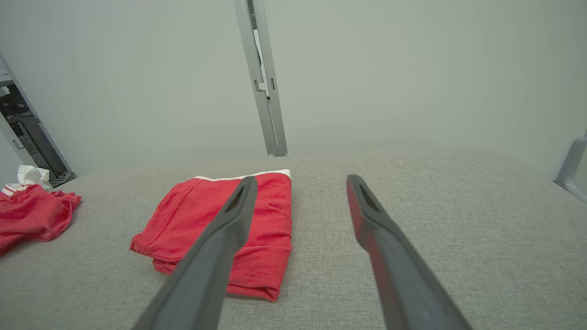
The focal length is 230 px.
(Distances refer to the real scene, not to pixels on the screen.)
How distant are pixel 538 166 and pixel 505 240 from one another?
771 millimetres

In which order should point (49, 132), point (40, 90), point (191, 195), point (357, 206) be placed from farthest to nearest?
point (49, 132), point (40, 90), point (191, 195), point (357, 206)

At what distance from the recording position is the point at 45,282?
266mm

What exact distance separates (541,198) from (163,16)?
94.6 cm

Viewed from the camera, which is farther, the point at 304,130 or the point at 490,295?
the point at 304,130

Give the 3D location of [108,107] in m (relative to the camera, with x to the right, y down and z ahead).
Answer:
(-0.690, -0.213, 0.830)

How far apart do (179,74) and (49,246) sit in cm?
59.0

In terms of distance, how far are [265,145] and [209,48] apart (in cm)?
35.4

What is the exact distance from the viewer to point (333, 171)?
40.4 centimetres

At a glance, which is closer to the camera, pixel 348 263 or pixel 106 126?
pixel 348 263

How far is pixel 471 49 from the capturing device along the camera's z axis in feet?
1.953

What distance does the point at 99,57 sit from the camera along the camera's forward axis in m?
0.741

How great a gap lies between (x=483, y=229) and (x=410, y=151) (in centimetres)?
22.6

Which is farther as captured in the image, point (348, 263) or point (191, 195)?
point (191, 195)

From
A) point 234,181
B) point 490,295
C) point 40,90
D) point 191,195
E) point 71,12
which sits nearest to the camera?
point 490,295

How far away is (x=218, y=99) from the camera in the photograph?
2.493 ft

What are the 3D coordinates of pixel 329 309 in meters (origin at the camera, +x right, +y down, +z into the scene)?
(0.033, 0.130, 0.199)

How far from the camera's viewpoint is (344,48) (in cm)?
63.5

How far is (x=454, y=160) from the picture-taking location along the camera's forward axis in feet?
1.306

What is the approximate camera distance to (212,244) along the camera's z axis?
7.0 centimetres

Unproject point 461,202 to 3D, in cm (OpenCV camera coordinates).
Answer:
(22.5, 5.1, 29.5)

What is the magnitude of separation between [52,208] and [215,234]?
1.516ft

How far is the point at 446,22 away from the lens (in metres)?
0.575
